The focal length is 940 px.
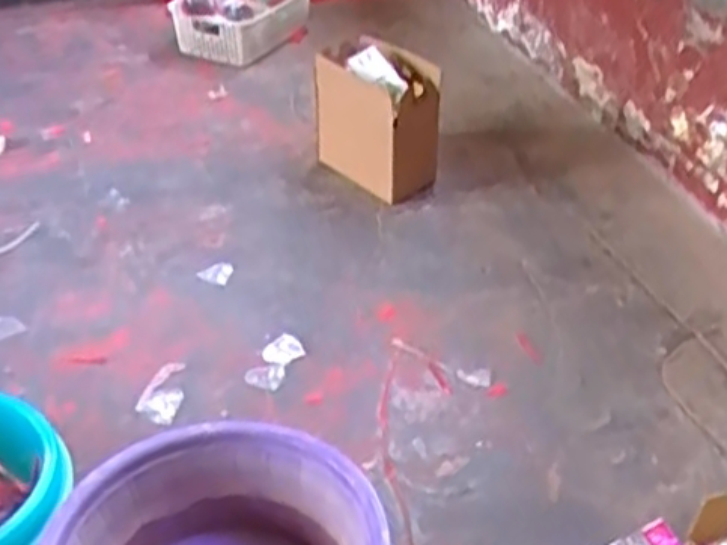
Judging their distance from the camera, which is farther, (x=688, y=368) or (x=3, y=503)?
(x=688, y=368)

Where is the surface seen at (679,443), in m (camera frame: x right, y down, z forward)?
(0.351, 0.190, 1.042)

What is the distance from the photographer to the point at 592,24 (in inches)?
61.03

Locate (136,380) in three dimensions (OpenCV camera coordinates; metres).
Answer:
(-0.270, 0.128, 1.129)

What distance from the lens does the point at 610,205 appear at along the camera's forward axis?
138.9 centimetres

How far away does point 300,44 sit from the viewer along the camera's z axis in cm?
190.2

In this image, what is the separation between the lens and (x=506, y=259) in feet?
4.245

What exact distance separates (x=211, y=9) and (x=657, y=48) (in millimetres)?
767

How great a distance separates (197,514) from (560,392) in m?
0.436

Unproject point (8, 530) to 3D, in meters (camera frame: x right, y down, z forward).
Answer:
(-0.312, 0.227, 0.837)

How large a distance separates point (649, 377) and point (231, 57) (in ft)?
3.268

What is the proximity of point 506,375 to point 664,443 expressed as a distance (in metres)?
0.196

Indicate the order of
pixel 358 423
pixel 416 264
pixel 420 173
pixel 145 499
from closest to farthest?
pixel 145 499 < pixel 358 423 < pixel 416 264 < pixel 420 173

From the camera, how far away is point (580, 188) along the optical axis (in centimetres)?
147.2

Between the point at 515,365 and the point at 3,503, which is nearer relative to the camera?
the point at 3,503

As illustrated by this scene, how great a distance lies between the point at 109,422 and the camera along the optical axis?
1.098 meters

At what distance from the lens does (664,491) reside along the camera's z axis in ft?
3.281

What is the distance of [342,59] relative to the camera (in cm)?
138.9

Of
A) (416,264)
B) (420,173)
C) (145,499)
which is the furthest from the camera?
(420,173)

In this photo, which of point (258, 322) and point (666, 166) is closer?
point (258, 322)

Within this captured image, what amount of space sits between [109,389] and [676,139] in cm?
90.2

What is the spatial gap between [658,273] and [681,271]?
35 millimetres

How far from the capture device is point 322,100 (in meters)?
1.422
